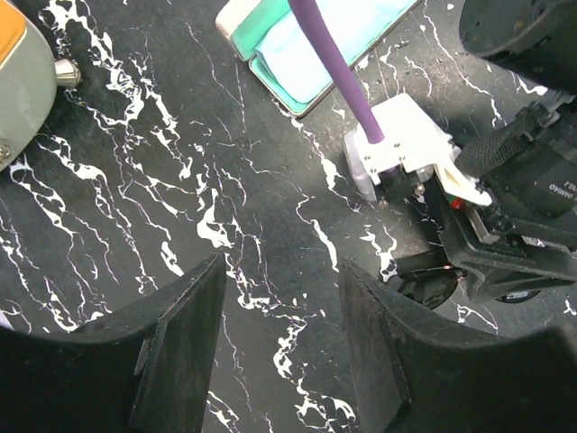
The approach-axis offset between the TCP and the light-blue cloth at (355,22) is 245 mm.
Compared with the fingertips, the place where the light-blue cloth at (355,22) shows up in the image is higher.
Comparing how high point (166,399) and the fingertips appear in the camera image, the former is lower.
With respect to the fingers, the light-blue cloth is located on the right.
